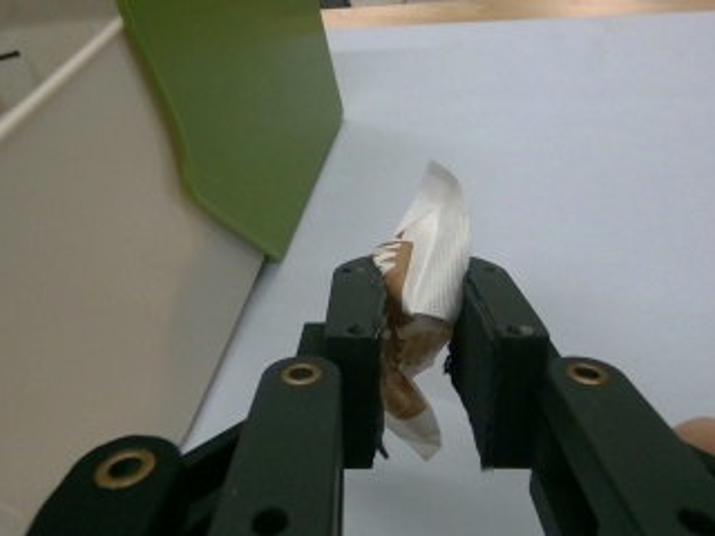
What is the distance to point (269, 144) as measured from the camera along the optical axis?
0.669 ft

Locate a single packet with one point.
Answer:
(430, 278)

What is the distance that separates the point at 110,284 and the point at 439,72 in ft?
0.821

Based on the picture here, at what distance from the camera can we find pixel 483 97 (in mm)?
282

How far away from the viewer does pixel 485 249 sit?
20.5cm

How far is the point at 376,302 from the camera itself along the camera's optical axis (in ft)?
0.281

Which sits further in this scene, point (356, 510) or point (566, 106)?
point (566, 106)

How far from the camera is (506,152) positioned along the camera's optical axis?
0.803ft

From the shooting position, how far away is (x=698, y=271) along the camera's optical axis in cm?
17.7

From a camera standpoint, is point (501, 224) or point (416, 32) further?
point (416, 32)

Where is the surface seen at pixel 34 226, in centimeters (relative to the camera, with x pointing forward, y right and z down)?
(11.0, -7.1, -0.9)

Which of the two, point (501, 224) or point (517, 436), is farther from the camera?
point (501, 224)

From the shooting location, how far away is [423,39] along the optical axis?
0.346 metres

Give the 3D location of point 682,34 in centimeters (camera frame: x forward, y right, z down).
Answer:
(28.8, 20.0, -14.4)

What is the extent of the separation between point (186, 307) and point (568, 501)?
135mm

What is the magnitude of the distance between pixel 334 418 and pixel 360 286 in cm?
3.4

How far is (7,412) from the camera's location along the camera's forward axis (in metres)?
0.108

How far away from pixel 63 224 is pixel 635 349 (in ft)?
0.575
